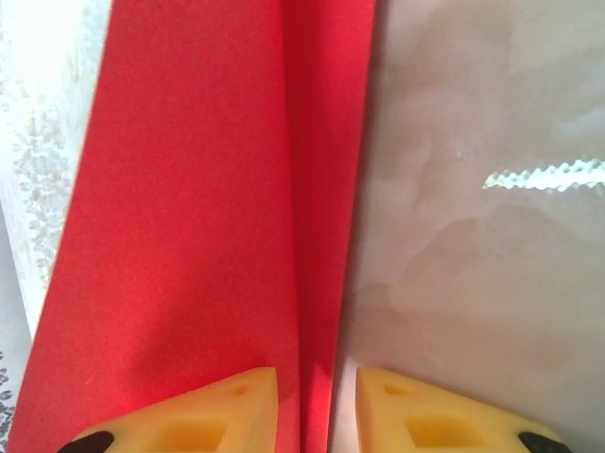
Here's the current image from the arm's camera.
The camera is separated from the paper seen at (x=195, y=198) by 7.9 cm.
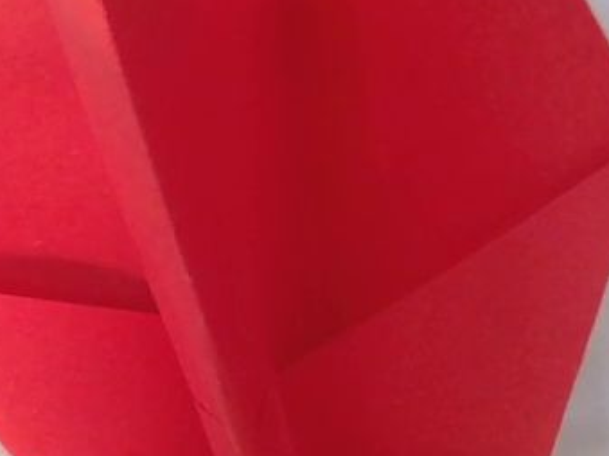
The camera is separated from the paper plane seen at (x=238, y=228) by 10.8 cm.
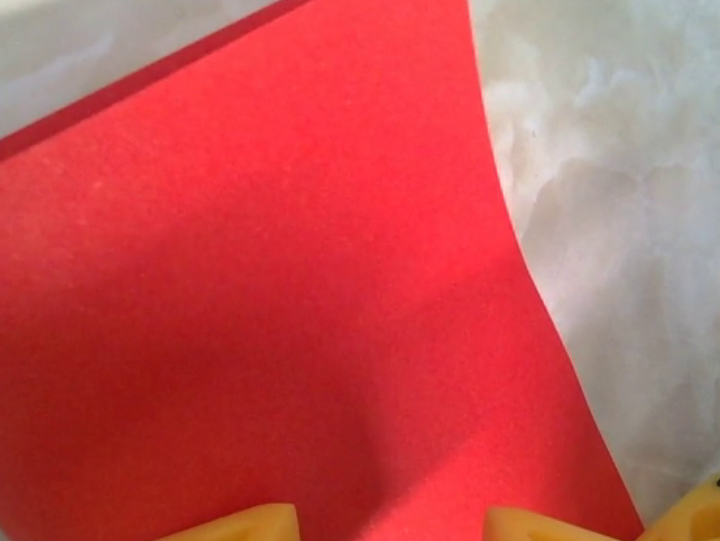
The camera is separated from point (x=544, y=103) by 12.7 cm.
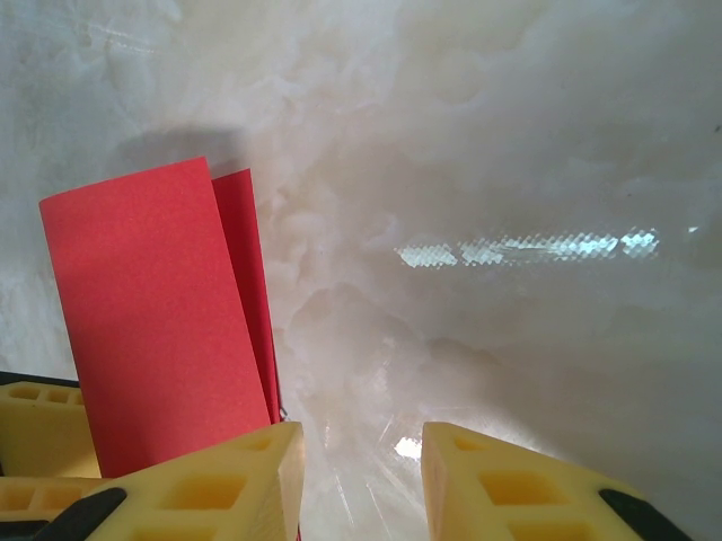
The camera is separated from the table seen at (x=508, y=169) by 9.3 cm.
